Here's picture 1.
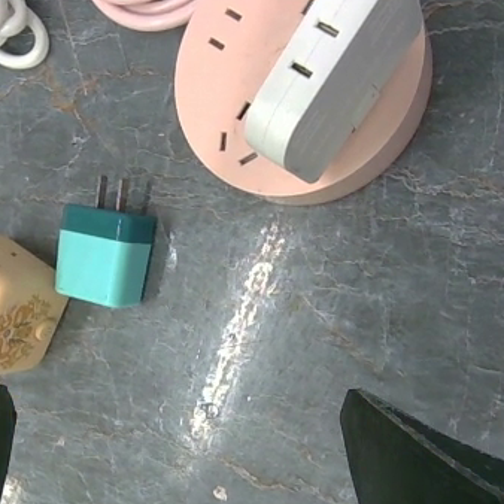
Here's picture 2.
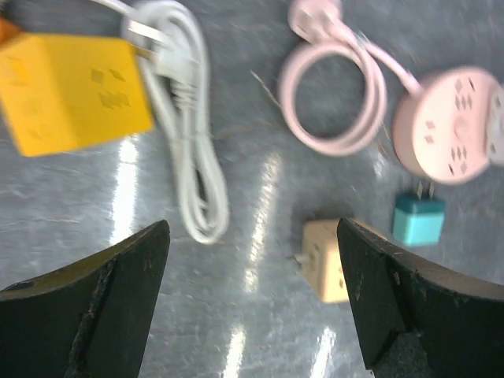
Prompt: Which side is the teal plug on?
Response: right

